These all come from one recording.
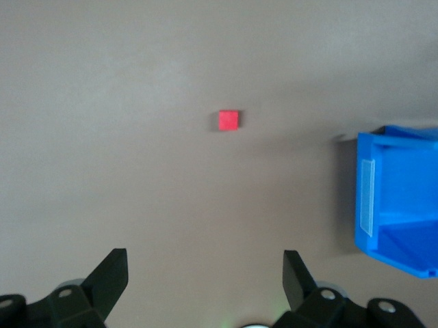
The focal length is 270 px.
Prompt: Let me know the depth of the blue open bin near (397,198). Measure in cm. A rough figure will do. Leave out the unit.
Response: 54

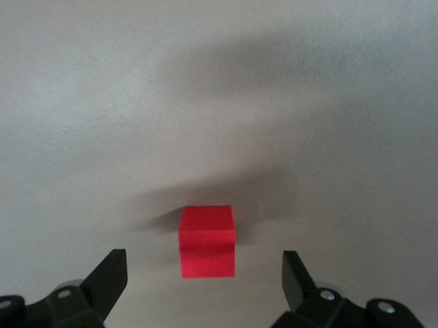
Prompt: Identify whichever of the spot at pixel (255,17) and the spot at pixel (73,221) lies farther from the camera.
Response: spot at pixel (73,221)

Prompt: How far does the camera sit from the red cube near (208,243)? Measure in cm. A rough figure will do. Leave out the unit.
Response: 16

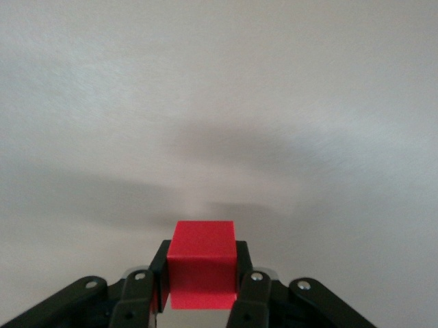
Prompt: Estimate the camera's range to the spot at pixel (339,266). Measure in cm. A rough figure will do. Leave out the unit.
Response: 22

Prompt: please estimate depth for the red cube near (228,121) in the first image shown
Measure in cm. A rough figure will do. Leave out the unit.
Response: 50

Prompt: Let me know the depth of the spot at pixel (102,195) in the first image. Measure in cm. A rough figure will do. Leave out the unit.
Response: 56

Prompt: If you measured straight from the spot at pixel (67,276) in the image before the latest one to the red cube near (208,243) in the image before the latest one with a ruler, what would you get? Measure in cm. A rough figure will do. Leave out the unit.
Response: 12

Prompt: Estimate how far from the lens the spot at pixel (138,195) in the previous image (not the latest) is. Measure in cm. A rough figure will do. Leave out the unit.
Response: 18

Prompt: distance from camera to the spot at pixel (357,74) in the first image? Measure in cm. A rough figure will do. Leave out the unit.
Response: 47

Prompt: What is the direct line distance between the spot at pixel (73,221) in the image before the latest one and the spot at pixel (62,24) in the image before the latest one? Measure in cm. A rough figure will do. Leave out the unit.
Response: 12

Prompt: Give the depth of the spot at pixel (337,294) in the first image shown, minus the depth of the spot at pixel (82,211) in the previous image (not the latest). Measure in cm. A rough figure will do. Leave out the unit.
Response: -8

